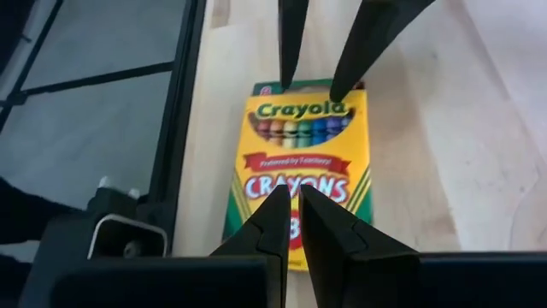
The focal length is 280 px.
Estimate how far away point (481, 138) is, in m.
0.141
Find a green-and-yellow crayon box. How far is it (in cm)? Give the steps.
Position in the image: (302, 146)
Edge pixels: (235, 163), (370, 183)
Apparent size = √((370 − 235)² + (183 − 163)²) = 136 px
Real size ≈ 6.6 cm
Distance from the camera = focal length × real size ÷ apparent size = 280 × 6.6 ÷ 136 = 13.6 cm
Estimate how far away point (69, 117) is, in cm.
137.1
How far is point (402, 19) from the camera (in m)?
0.120
